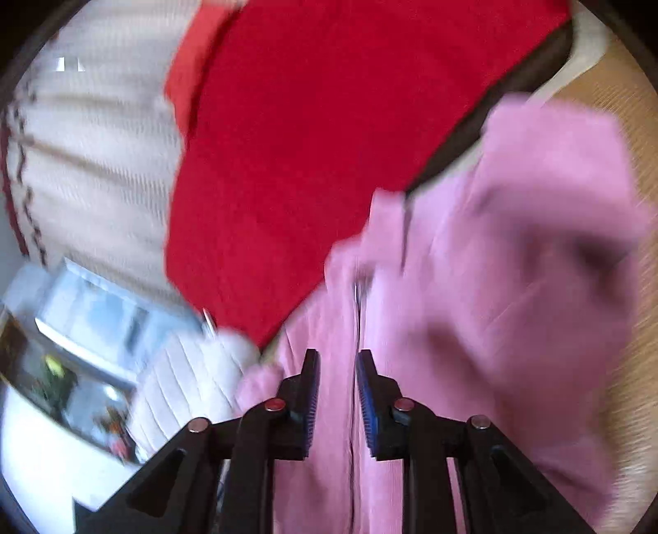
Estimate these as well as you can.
**Find the real distance, not the image one, between the point at x=305, y=113 and the point at x=382, y=445. I need it in centimeters. Tell me briefly.**
Straight line: 44.5 cm.

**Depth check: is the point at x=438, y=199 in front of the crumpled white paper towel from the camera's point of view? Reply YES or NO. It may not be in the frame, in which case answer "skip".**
skip

**Point to the zipper, then give the depth in centimeters. It may not be in the frame, in which case answer "skip".**
x=358, y=304, 27.8 cm

